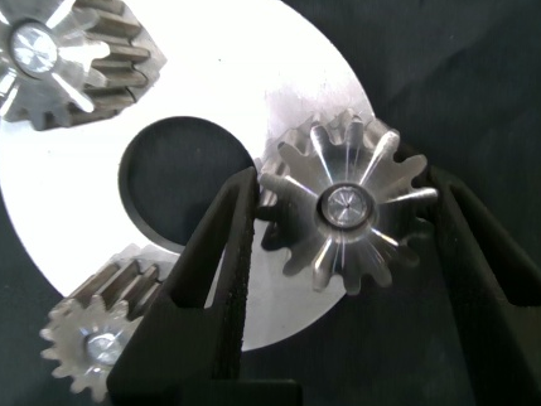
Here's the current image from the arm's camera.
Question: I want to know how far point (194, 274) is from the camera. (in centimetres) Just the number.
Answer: 8.7

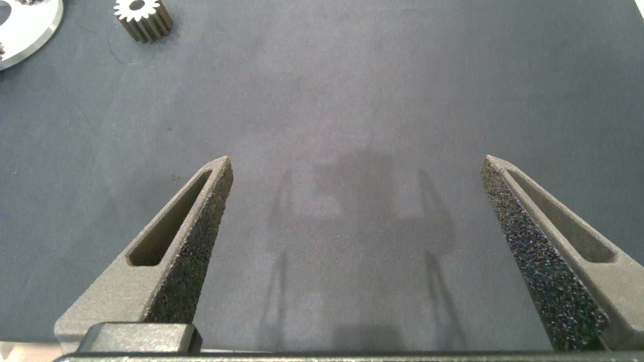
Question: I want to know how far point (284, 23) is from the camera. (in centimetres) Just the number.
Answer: 31.1

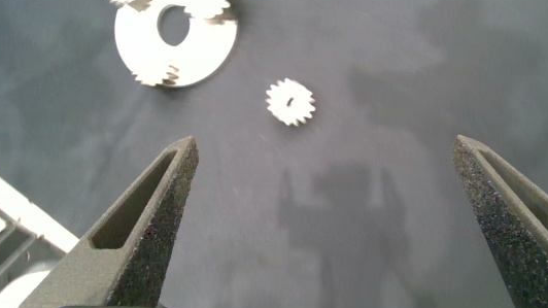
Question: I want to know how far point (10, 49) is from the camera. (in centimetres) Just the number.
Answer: 43.7

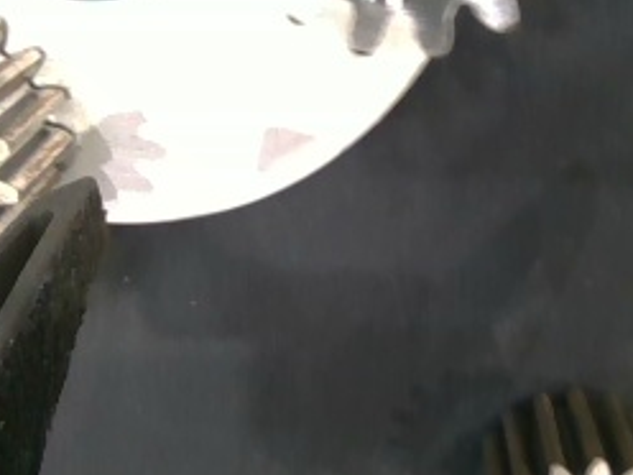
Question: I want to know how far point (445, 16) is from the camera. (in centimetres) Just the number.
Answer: 11.4

